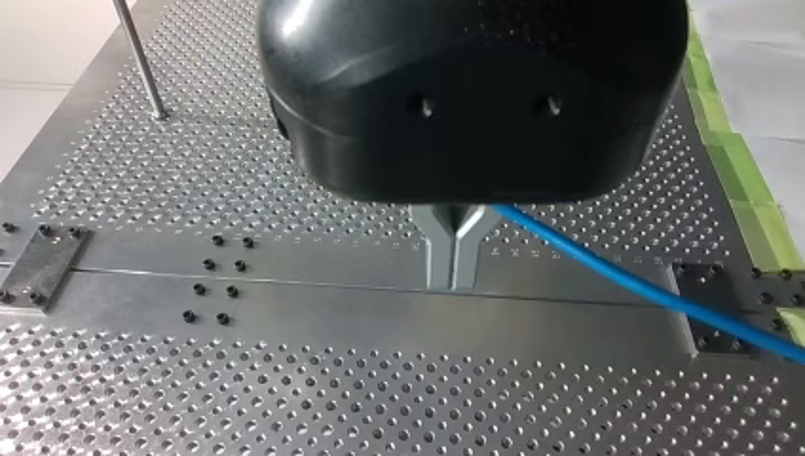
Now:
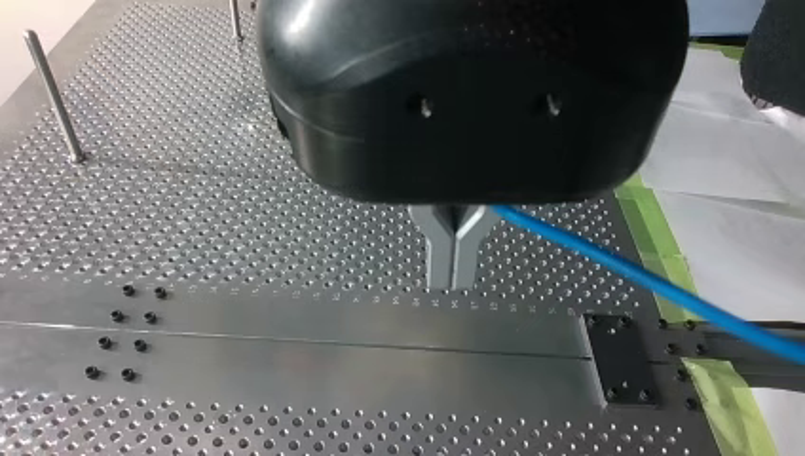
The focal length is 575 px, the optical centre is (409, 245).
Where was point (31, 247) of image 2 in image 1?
[124, 200]
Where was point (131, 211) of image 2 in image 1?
[215, 166]
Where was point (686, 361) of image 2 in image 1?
[782, 311]
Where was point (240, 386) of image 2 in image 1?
[328, 330]
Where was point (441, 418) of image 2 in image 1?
[526, 364]
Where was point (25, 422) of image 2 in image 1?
[131, 362]
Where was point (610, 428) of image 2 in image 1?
[701, 377]
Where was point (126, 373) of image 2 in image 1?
[221, 317]
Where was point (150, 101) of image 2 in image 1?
[225, 58]
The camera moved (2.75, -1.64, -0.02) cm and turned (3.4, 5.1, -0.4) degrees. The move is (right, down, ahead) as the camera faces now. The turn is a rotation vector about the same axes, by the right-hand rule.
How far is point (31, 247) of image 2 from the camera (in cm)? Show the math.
Match in image 1: (124, 200)
Lens distortion: small
Corrected for the turn = (124, 200) rotated by (-3.4, -5.1, 0.4) degrees = (58, 231)
Disparity in x = 58 - 31 = 27 px
Pixels from centre = 58 - 409 = -351 px
Depth = (focal length · move right - pixels from centre · move ahead) / disparity = (575 · 2.75 - (-351) · (-0.02)) / 27 = (1581.25 - 7.02) / 27 = 1574.23 / 27 = 58.3 cm
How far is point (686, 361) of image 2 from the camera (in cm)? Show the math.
Match in image 1: (782, 311)
Lens distortion: small
Corrected for the turn = (782, 311) rotated by (-3.4, -5.1, 0.4) degrees = (715, 344)
Disparity in x = 715 - 686 = 29 px
Pixels from centre = 715 - 409 = 306 px
Depth = (focal length · move right - pixels from centre · move ahead) / disparity = (575 · 2.75 - 306 · (-0.02)) / 29 = (1581.25 - (-6.12)) / 29 = 1587.37 / 29 = 54.7 cm
